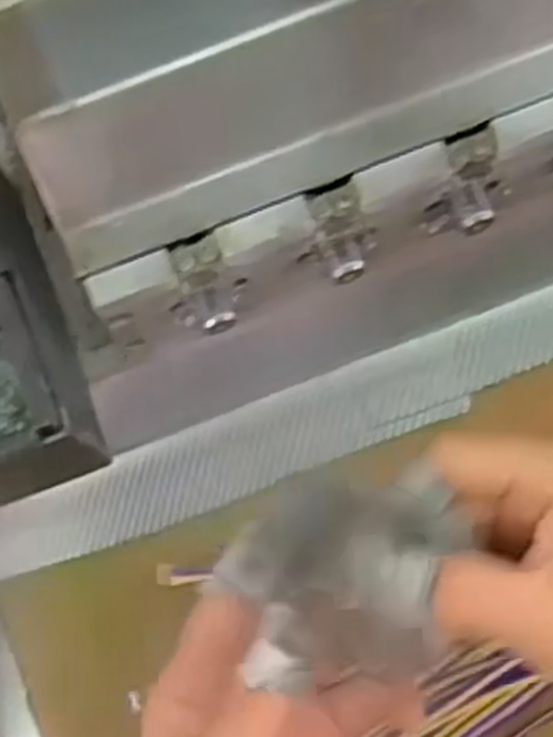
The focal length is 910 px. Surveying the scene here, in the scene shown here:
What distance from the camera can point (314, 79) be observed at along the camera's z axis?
0.38 meters

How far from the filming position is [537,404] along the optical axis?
462mm

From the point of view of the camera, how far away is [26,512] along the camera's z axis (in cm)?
42.5

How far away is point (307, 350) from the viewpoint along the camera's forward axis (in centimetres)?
40.2

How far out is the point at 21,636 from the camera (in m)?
0.42

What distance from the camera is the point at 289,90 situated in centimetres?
37.7

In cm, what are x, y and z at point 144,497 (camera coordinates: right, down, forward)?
(-6.4, 6.4, 44.0)

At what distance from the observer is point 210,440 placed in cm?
44.6

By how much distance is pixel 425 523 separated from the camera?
26.4 centimetres

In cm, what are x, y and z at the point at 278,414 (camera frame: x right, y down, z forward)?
(0.1, 2.5, 44.9)

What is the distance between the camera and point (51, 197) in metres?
0.28
